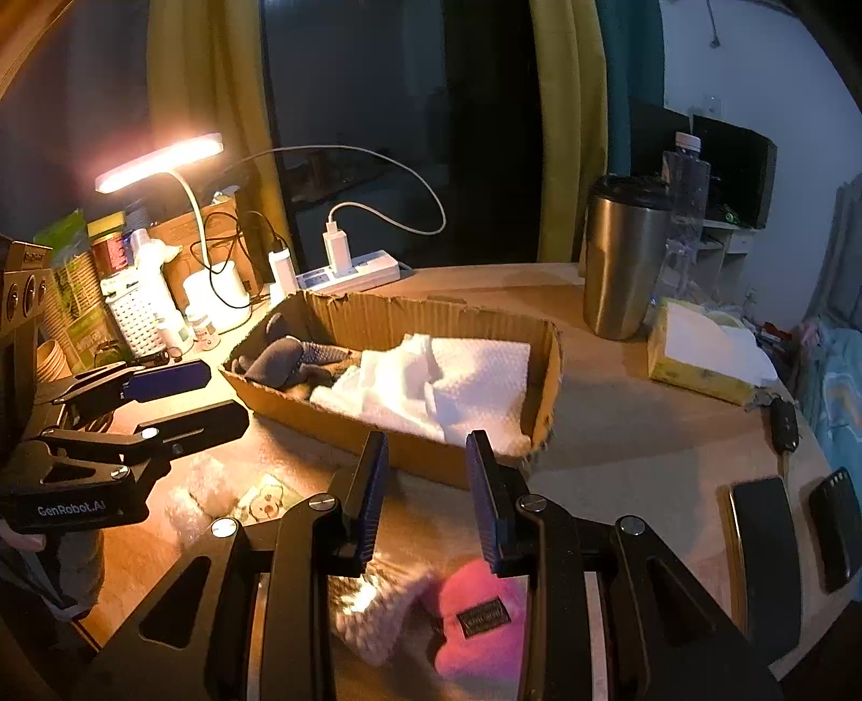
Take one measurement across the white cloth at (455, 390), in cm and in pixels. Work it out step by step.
Real size ≈ 14.2 cm
Endpoints: (342, 376), (523, 400)
Size in the image = √((523 - 342)² + (400 - 376)²) = 183 px
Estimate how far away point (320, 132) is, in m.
0.62
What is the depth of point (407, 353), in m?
0.28
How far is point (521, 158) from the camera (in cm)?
78.7
